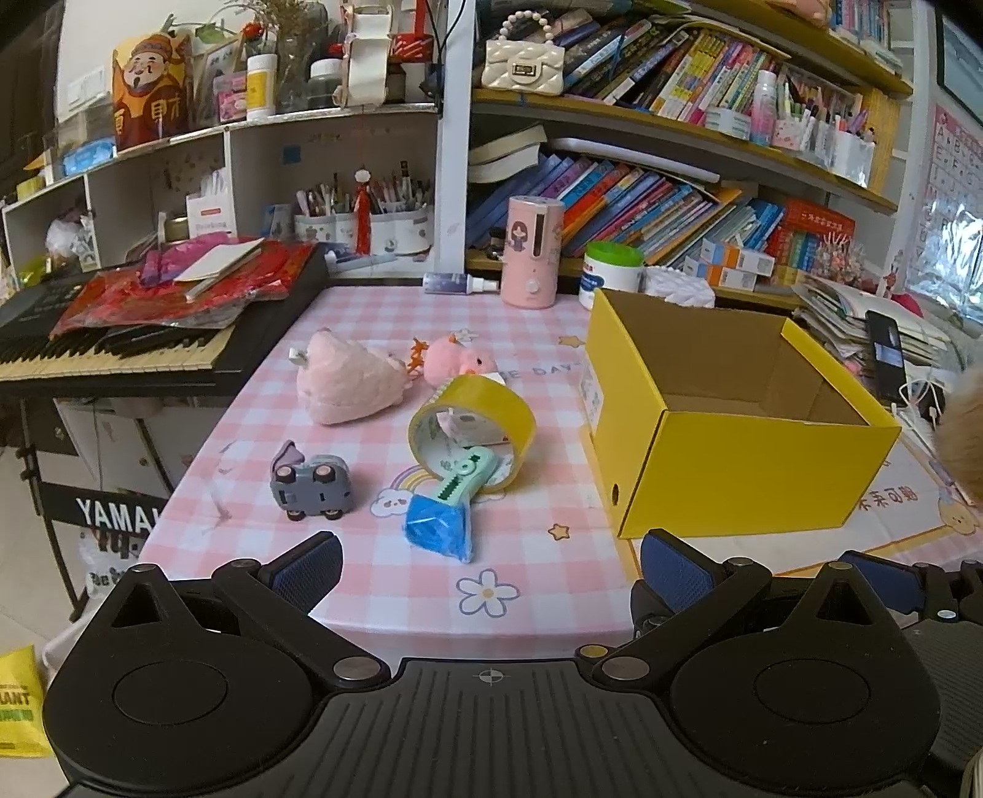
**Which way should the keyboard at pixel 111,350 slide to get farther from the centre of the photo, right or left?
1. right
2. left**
2. left

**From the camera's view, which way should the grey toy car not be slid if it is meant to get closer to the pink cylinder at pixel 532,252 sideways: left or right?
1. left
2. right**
1. left

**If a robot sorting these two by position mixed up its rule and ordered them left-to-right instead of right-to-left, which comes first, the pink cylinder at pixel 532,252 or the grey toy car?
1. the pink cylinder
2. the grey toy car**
2. the grey toy car

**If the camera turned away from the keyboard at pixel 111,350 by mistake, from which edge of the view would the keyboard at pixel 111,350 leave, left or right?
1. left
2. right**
1. left

